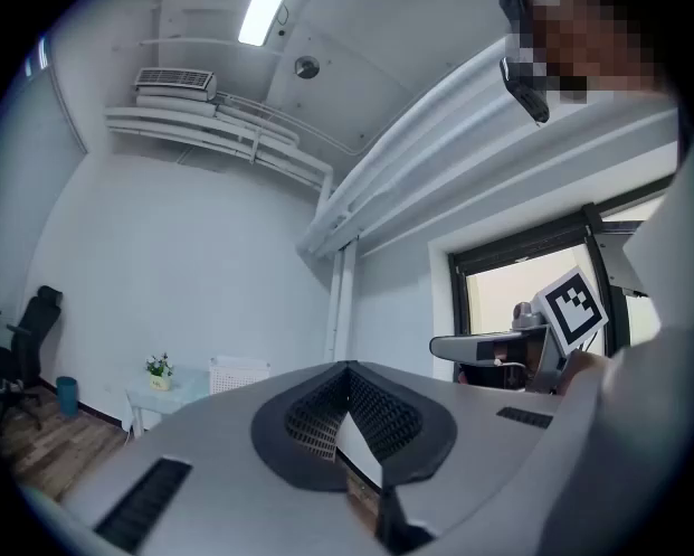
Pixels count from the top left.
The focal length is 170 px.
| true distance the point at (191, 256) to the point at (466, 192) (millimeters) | 2099 |
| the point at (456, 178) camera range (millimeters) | 795 |
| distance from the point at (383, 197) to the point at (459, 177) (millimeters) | 470 |
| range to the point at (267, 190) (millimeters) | 1670 |
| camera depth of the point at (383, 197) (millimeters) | 925 |
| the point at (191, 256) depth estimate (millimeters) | 1150 |
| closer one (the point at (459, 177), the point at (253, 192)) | point at (459, 177) |
